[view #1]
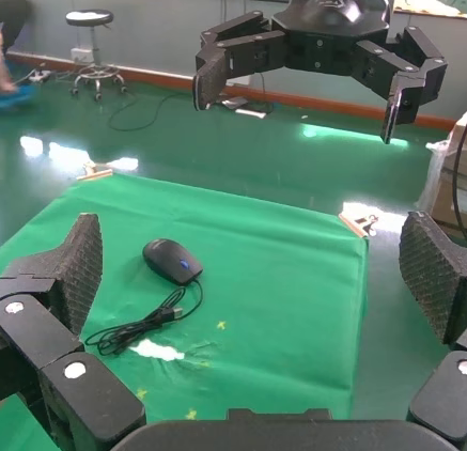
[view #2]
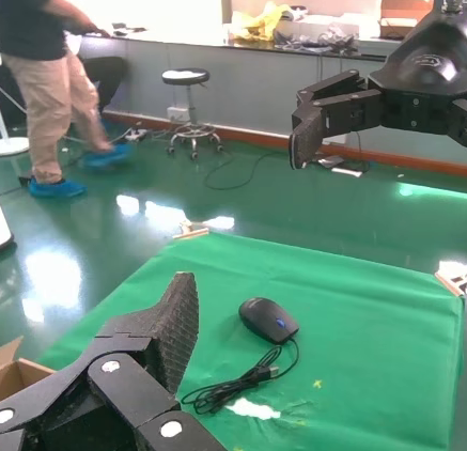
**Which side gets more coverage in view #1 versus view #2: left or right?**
right

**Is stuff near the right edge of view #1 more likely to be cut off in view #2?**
yes

